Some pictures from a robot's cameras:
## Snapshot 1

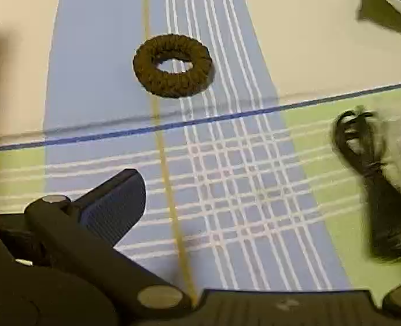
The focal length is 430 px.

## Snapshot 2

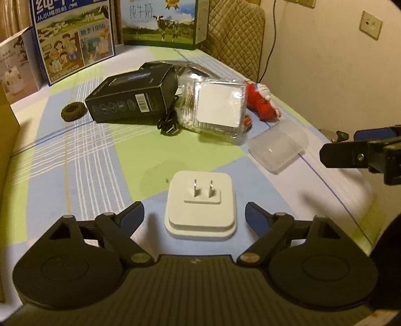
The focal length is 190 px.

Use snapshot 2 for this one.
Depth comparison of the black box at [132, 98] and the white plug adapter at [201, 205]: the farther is the black box.
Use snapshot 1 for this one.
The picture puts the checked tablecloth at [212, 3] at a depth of 30.8 cm.
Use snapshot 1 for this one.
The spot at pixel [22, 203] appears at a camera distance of 22.9 cm.
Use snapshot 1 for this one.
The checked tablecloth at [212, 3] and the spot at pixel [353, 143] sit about 15.0 cm from each other.
